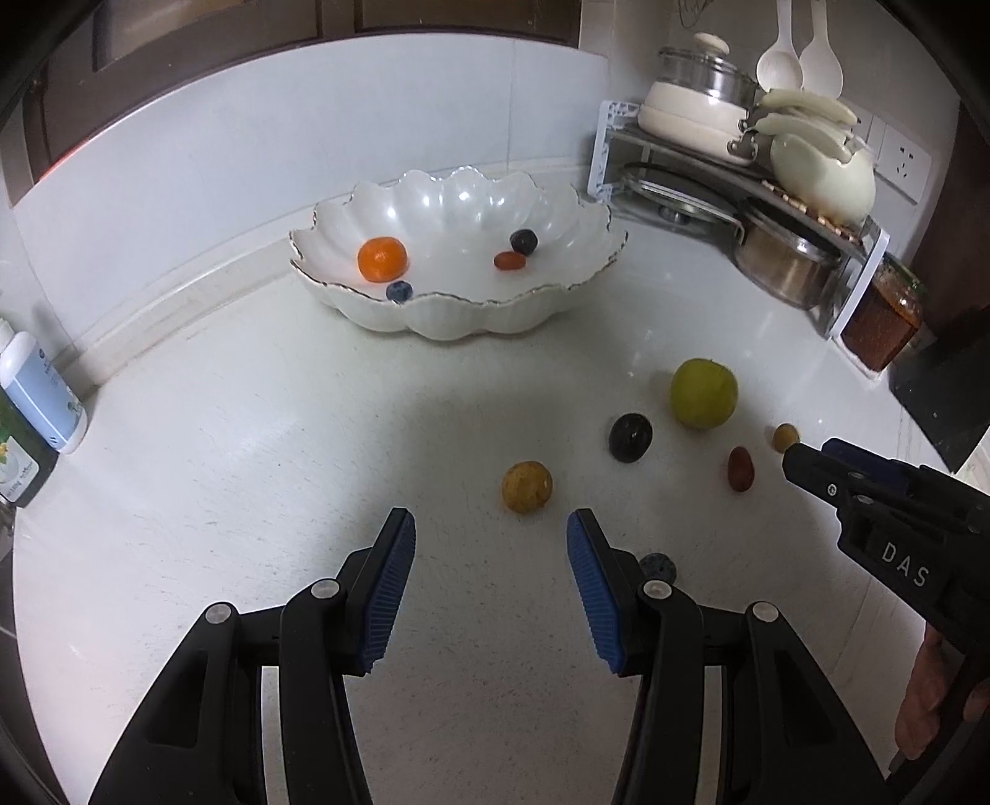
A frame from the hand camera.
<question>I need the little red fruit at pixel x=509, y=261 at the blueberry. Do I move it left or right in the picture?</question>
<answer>Right</answer>
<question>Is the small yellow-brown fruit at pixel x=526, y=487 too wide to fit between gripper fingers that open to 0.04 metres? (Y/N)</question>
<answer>N</answer>
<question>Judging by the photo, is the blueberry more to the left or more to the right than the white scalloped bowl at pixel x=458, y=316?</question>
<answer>Right</answer>
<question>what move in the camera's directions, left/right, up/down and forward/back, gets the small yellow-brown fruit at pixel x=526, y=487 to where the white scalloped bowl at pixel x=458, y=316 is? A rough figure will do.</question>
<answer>Left: 0.04 metres, up: 0.10 metres and forward: 0.03 metres</answer>
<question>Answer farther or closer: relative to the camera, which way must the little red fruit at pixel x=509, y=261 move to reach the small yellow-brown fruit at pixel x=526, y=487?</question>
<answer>Closer</answer>
